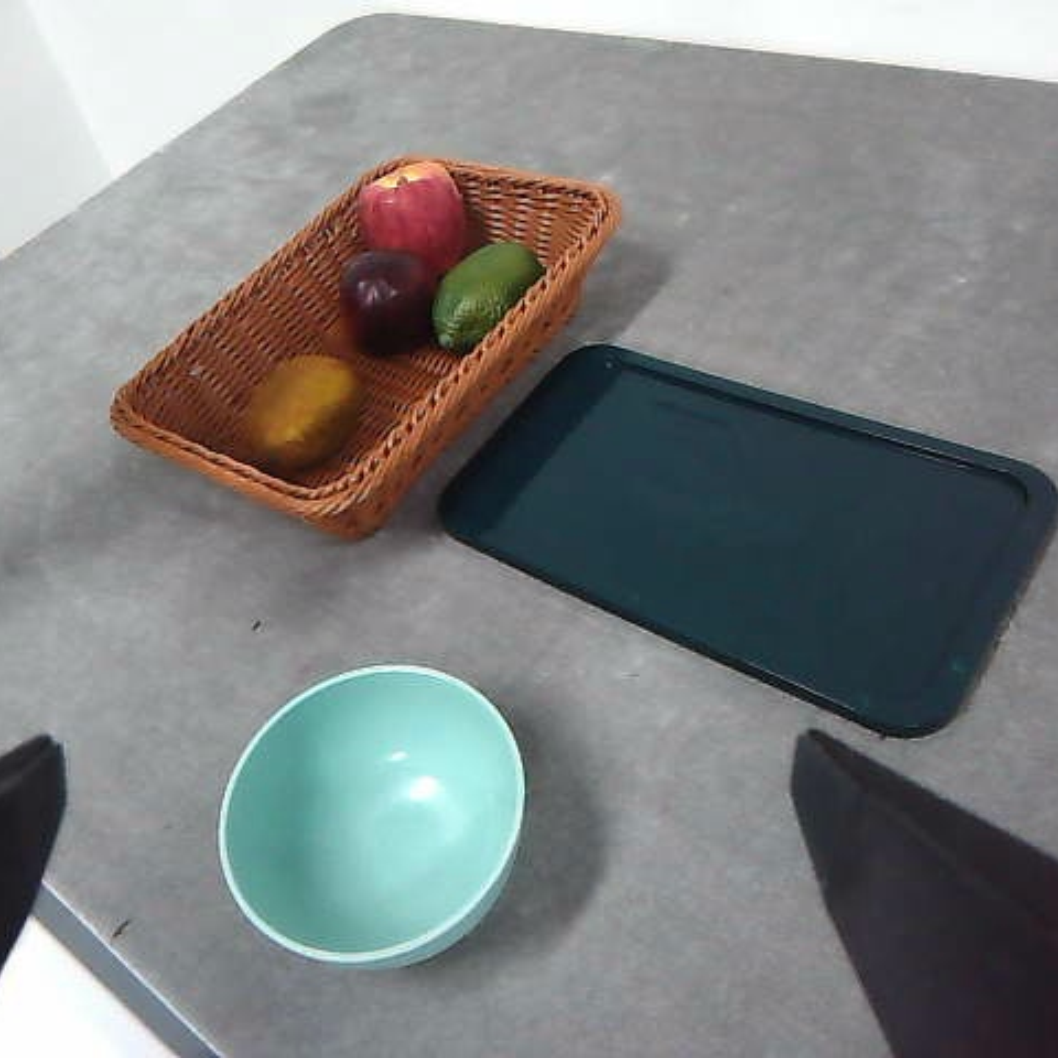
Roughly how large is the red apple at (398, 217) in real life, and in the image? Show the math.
True size ≈ 6.6 cm
Edges: (360, 217), (463, 217)
Apparent size = 463 - 360 = 103 px
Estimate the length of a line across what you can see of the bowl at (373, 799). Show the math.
True size ≈ 11.6 cm
Edges: (221, 816), (521, 816)
Apparent size = 521 - 221 = 300 px
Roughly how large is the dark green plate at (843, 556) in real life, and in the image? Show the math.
True size ≈ 26.7 cm
Edges: (522, 405), (1003, 620)
Apparent size = sqrt((1003 - 522)^2 + (620 - 405)^2) = 527 px
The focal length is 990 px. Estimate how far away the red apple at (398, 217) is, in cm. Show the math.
Distance from the camera = focal length * true size / apparent size = 990 * 6.6 / 103 = 63.4 cm
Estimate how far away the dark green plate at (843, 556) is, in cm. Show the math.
Distance from the camera = focal length * true size / apparent size = 990 * 26.7 / 527 = 50.2 cm
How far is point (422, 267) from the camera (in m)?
0.592
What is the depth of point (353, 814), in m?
0.424
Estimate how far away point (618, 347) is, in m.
0.591
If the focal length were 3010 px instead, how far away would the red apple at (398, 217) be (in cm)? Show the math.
Distance from the camera = focal length * true size / apparent size = 3010 * 6.6 / 103 = 192.9 cm
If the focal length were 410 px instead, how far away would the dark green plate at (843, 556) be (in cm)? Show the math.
Distance from the camera = focal length * true size / apparent size = 410 * 26.7 / 527 = 20.8 cm
